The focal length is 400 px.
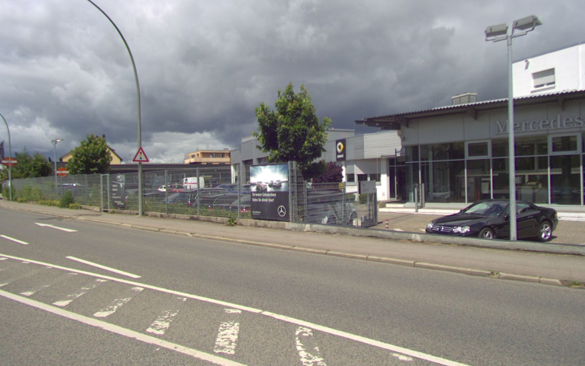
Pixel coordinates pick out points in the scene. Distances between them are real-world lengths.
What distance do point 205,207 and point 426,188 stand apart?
12.8m

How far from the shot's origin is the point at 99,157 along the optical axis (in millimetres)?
30666

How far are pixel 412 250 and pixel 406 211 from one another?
13490 millimetres

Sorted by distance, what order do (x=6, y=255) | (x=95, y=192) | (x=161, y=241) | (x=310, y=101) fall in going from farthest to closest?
(x=95, y=192)
(x=310, y=101)
(x=161, y=241)
(x=6, y=255)

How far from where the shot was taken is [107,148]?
99.3 ft

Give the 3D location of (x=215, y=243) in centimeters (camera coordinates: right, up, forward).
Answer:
(-210, -161, 1082)

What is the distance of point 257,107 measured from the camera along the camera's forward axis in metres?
15.5

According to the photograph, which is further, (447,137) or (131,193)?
(447,137)

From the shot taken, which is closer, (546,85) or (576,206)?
(576,206)

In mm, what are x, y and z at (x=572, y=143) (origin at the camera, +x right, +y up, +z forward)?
(12443, 1698, 18290)

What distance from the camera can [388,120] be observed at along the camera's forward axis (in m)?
22.9

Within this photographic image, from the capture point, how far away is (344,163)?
3149 cm

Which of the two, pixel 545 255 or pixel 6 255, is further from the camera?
pixel 6 255

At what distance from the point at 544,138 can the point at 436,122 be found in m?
6.60

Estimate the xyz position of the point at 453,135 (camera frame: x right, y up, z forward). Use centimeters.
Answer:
(839, 239, 2124)

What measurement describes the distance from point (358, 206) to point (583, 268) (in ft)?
31.1

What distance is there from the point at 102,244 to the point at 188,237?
244cm

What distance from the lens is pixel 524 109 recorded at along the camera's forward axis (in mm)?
19225

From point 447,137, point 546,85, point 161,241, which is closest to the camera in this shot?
point 161,241

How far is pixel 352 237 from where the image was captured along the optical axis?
10.8 m

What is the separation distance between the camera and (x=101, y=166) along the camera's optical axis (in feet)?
98.2

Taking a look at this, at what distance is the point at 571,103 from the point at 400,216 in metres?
8.82

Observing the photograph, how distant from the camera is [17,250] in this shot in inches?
376
